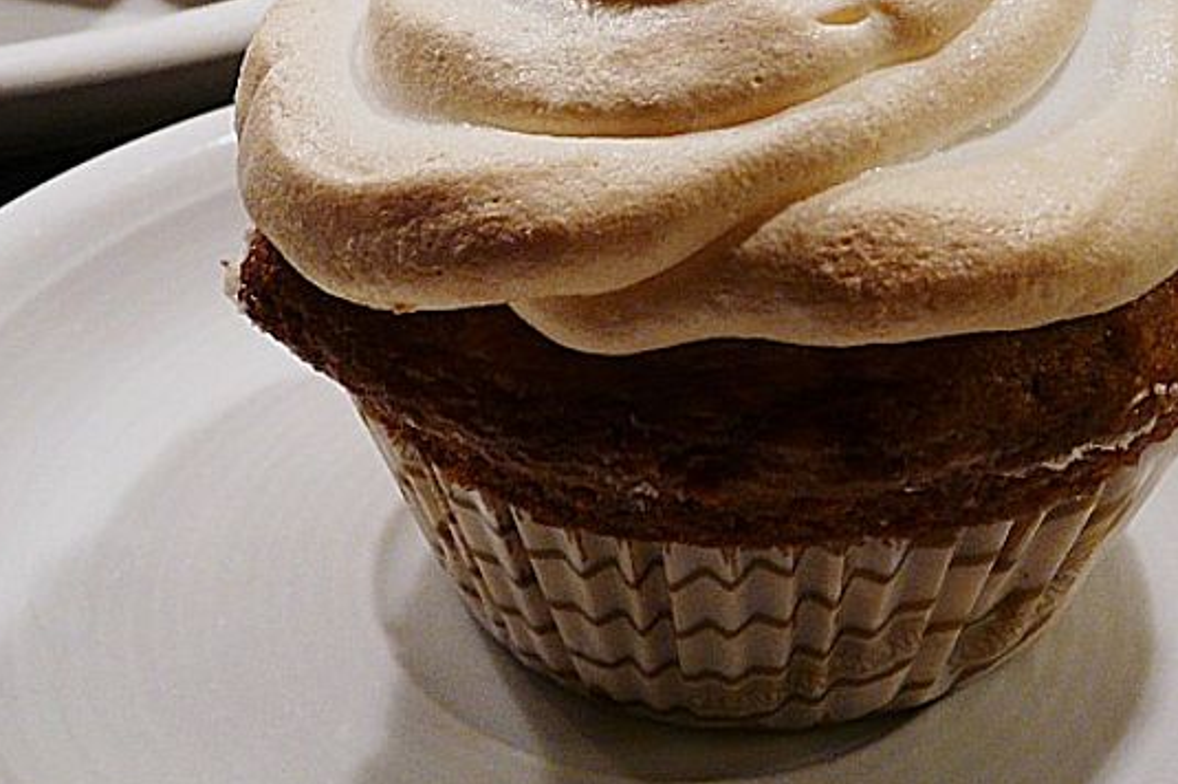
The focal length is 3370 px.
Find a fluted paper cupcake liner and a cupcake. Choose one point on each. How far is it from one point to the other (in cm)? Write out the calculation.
Fluted paper cupcake liner: pixel (760, 604), depth ≈ 24.3 cm
Cupcake: pixel (782, 197), depth ≈ 22.0 cm
Offset across the image ≈ 3.0 cm
Depth offset = 24.3 − 22.0 = 2.3 cm
Total distance = √(offset across the image² + depth offset²) = √(3.0² + 2.3²) = 3.8 cm
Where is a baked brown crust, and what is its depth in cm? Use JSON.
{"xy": [837, 399], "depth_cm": 22.3}
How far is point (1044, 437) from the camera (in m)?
0.226
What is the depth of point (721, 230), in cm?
22.0
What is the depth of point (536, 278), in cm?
22.0
